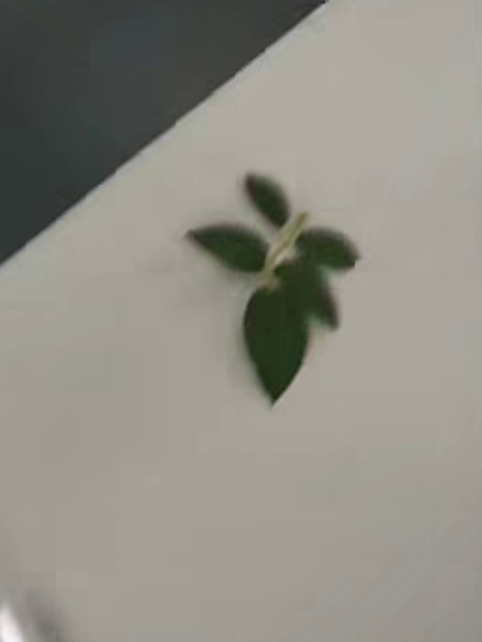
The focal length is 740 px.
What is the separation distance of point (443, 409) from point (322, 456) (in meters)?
0.078

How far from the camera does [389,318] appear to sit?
0.475 m

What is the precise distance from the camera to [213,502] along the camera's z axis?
1.407 feet

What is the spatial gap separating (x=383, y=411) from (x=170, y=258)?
174 millimetres

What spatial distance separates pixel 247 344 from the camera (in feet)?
1.543

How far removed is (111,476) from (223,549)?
7.8 centimetres

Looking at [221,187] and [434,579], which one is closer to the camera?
[434,579]

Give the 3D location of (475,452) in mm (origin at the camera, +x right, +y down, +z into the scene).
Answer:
(134, 75, 434)

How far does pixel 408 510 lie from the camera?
422mm

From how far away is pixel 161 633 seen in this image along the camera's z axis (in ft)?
1.311

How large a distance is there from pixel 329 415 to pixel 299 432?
21 millimetres

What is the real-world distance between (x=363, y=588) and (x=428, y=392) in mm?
120

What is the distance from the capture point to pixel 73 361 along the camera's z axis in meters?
0.473

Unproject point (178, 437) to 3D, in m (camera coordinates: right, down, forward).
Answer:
(-0.038, 0.070, 0.447)

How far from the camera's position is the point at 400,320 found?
1.553 feet

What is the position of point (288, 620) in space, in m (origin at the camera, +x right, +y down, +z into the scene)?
(0.025, 0.159, 0.400)

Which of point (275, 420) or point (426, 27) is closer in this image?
point (275, 420)

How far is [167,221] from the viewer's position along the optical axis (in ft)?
1.693

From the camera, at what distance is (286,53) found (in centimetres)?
58.2

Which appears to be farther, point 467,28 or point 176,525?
point 467,28

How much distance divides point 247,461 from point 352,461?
6.1 cm
